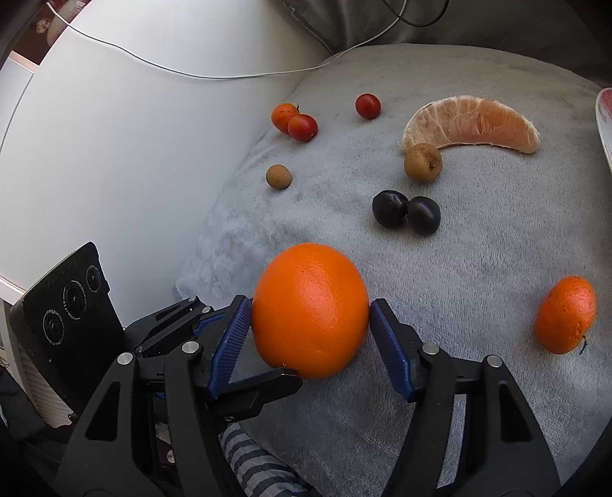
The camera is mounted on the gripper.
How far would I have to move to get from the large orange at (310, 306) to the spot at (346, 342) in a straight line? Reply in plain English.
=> The actual distance between the large orange at (310, 306) and the spot at (346, 342) is close to 0.025 m.
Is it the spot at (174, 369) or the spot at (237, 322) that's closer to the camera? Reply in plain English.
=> Of the spot at (174, 369) and the spot at (237, 322), the lower depth value goes to the spot at (174, 369).
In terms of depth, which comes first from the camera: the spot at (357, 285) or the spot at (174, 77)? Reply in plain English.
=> Measured from the camera, the closer of the spot at (357, 285) and the spot at (174, 77) is the spot at (357, 285).
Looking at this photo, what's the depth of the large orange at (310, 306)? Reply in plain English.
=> Seen from the camera, the large orange at (310, 306) lies at a depth of 0.100 m.
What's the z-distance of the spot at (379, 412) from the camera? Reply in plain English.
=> The z-distance from the camera to the spot at (379, 412) is 0.103 m.
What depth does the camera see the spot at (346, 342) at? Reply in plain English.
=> The spot at (346, 342) sits 0.100 m from the camera.
